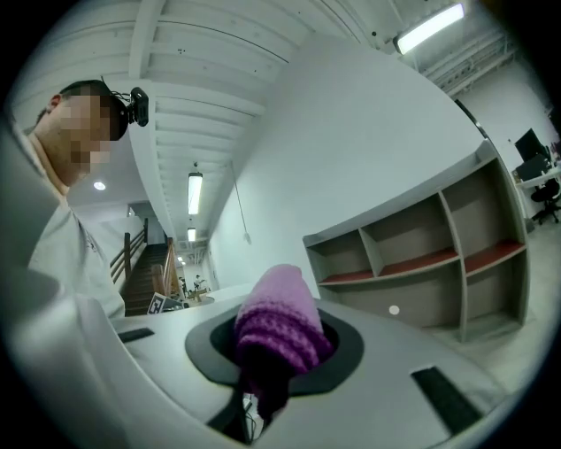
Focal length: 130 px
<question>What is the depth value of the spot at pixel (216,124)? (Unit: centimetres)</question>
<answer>The depth is 126.3 centimetres.</answer>
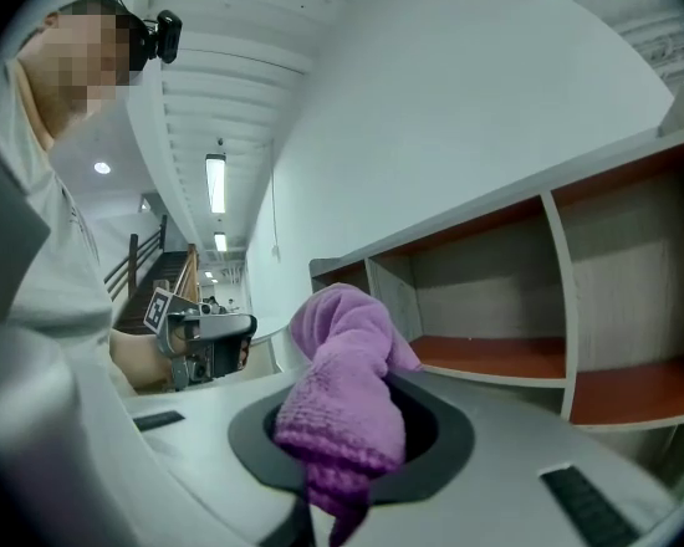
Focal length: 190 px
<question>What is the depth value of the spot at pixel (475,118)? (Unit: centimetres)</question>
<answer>The depth is 25.0 centimetres.</answer>
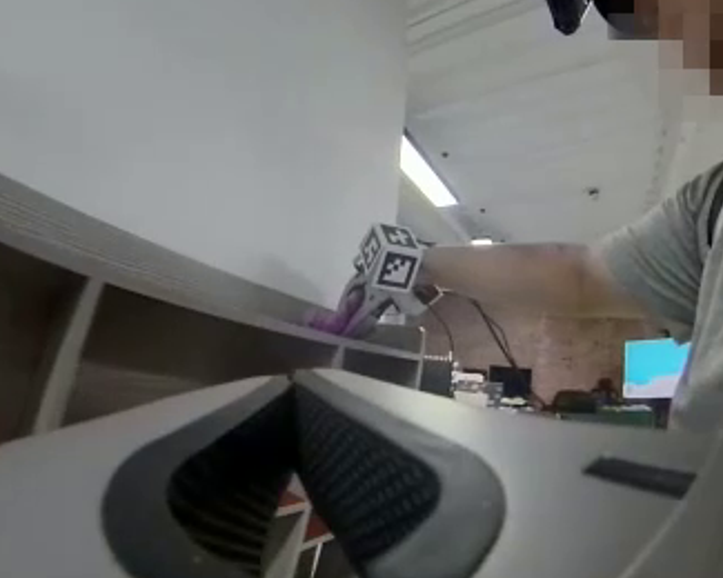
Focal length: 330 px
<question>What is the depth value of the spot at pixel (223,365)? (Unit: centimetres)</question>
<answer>The depth is 44.8 centimetres.</answer>
